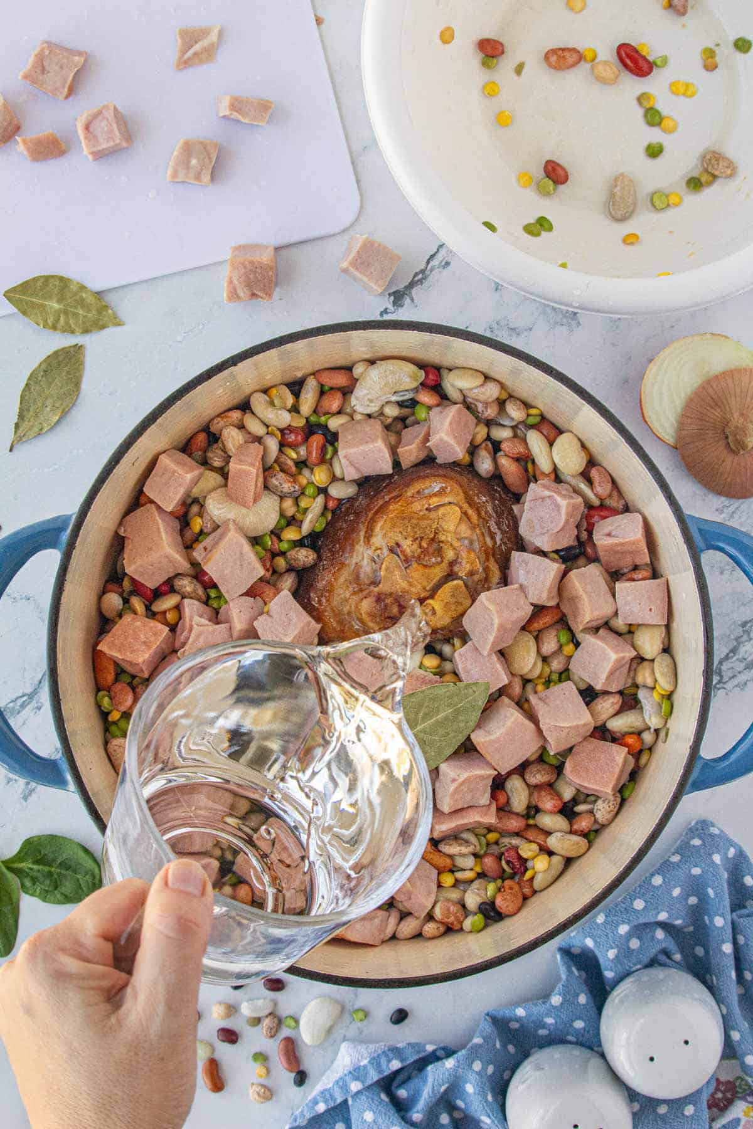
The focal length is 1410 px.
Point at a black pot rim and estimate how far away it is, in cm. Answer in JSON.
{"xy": [508, 352], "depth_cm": 54.9}
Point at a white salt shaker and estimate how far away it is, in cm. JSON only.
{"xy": [662, 1032], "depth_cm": 56.9}
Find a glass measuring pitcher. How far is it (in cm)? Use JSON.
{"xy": [275, 790], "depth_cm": 52.0}
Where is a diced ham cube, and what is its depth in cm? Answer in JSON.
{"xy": [152, 545], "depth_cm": 56.9}
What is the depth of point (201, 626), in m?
0.570
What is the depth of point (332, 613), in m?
0.587
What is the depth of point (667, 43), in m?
0.584
